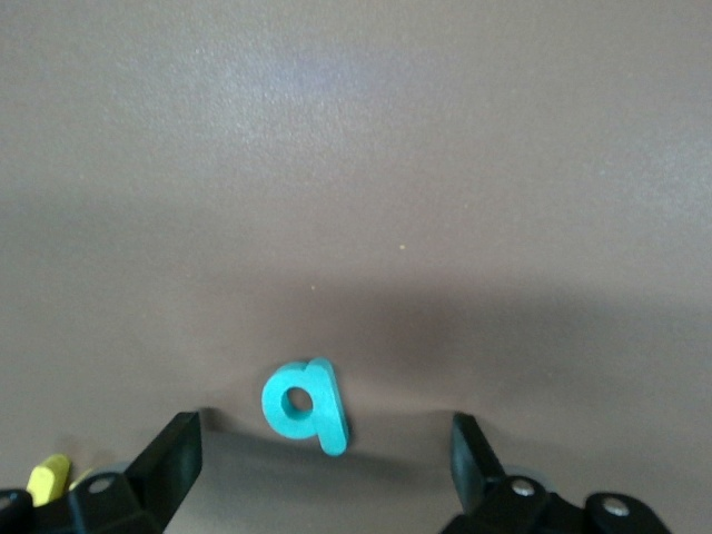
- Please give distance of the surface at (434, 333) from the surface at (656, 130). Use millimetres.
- around 93 mm
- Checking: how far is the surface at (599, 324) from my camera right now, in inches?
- around 5.5 in
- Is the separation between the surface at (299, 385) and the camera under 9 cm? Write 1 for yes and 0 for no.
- 0
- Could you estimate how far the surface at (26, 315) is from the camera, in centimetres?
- around 15.1 cm
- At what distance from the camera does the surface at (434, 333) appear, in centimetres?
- around 14.3 cm
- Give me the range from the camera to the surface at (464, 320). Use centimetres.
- around 14.2 cm
